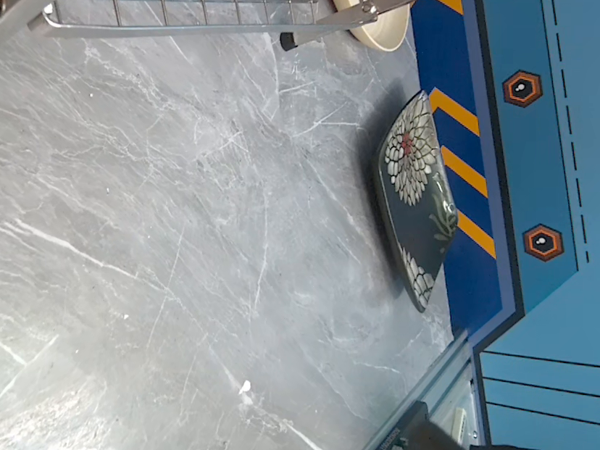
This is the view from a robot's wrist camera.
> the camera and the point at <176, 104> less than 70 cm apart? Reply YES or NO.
YES
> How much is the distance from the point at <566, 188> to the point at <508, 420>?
32.9 cm
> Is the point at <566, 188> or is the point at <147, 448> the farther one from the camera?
The point at <566, 188>
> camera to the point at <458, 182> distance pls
81.2 cm
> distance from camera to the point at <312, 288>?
45.9 cm
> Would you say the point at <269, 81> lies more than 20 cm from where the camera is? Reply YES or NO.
YES
